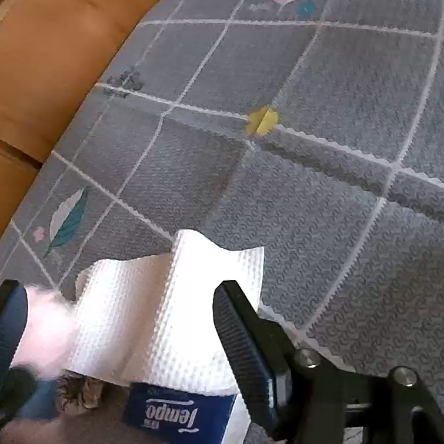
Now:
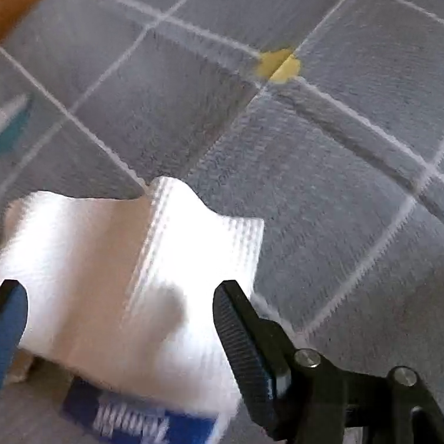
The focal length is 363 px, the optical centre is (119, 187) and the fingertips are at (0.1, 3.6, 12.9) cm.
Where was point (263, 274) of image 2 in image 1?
[268, 291]
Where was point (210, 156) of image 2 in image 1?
[221, 209]
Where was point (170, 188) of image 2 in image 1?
[185, 236]
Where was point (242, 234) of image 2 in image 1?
[249, 262]
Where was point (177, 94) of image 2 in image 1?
[193, 166]
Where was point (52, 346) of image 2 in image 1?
[114, 373]
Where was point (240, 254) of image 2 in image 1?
[248, 278]
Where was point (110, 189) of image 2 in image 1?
[152, 250]
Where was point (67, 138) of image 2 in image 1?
[116, 217]
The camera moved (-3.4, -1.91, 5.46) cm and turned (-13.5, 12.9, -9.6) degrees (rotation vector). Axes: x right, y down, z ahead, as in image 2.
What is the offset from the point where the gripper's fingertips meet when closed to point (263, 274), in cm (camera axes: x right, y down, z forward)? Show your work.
In image 1: (268, 291)
Lens distortion: large, but it has little effect on this depth
Corrected for the turn = (268, 291) rotated by (13.5, -12.9, 9.6) degrees = (165, 214)
Disparity in x = 165 - 263 = -98 px
Pixels from centre = 165 - 119 = 46 px
Depth = (focal length * move right - pixels from centre * move ahead) / disparity = (363 * (-3.4) - 46 * 5.46) / (-98) = (-1234.2 - 251.16) / (-98) = -1485.36 / (-98) = 15.2 cm
Right of the camera ~ 6.5 cm
Down from the camera ~ 3.9 cm
From the fingertips = (right, down, depth) - fingertips = (6.5, 3.9, 15.2) - (0.1, 3.6, 12.9) = (6.4, 0.3, 2.3) cm
Would closing now pinch that exact spot? no
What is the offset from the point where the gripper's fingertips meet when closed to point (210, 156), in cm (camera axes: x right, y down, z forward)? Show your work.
In image 1: (221, 209)
Lens distortion: small
Corrected for the turn = (221, 209) rotated by (13.5, -12.9, 9.6) degrees = (139, 133)
Disparity in x = 139 - 210 = -71 px
Pixels from centre = 139 - 119 = 20 px
Depth = (focal length * move right - pixels from centre * move ahead) / disparity = (363 * (-3.4) - 20 * 5.46) / (-71) = (-1234.2 - 109.2) / (-71) = -1343.4 / (-71) = 18.9 cm
Right of the camera ~ 4.9 cm
Down from the camera ~ -1.7 cm
From the fingertips = (right, down, depth) - fingertips = (4.9, -1.7, 18.9) - (0.1, 3.6, 12.9) = (4.8, -5.3, 6.0) cm
Would closing now pinch that exact spot? no
